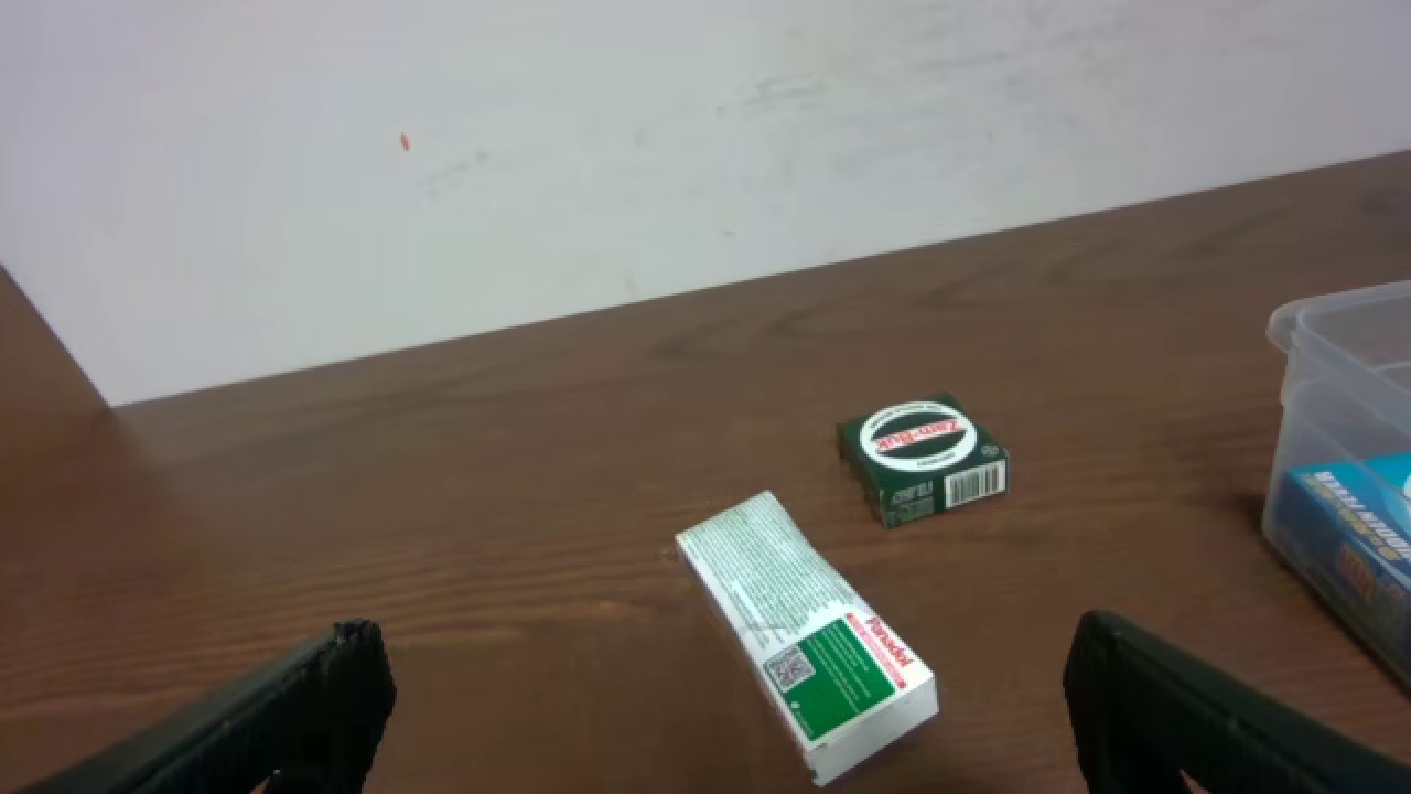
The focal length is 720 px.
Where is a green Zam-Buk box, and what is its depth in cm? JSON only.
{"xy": [929, 462], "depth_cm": 33.4}
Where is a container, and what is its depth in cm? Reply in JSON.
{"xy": [1339, 488], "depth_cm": 25.2}
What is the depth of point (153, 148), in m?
0.537
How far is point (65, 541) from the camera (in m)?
0.471
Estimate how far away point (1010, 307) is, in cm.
48.9
